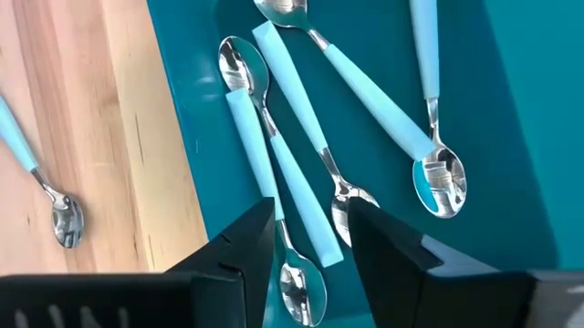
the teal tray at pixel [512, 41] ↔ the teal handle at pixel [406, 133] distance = 8 centimetres
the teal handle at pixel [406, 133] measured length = 9 centimetres
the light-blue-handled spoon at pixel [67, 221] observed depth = 22 centimetres
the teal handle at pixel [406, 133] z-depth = 17 centimetres
